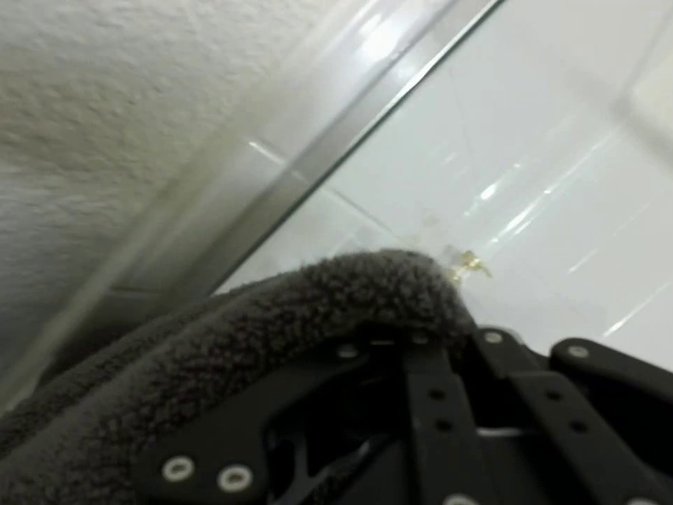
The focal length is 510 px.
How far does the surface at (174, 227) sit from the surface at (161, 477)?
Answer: 195 mm
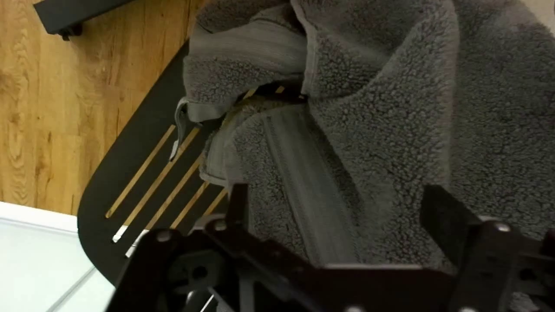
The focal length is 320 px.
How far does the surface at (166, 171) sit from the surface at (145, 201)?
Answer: 50 mm
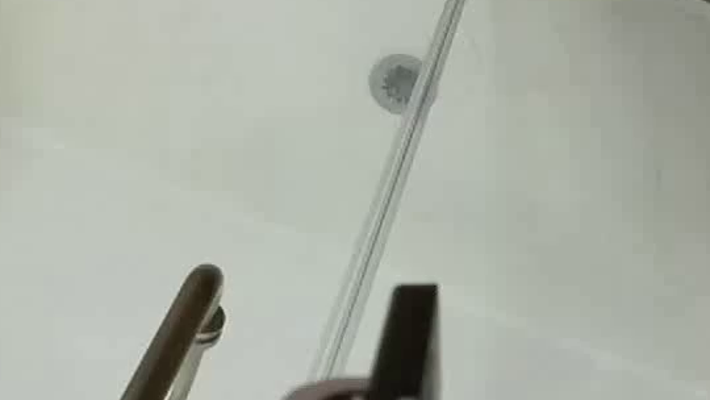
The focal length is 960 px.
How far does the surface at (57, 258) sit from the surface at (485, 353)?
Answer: 765 mm
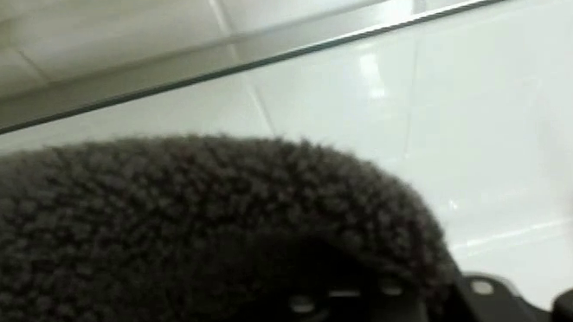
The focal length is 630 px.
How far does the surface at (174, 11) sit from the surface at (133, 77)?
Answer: 61 mm
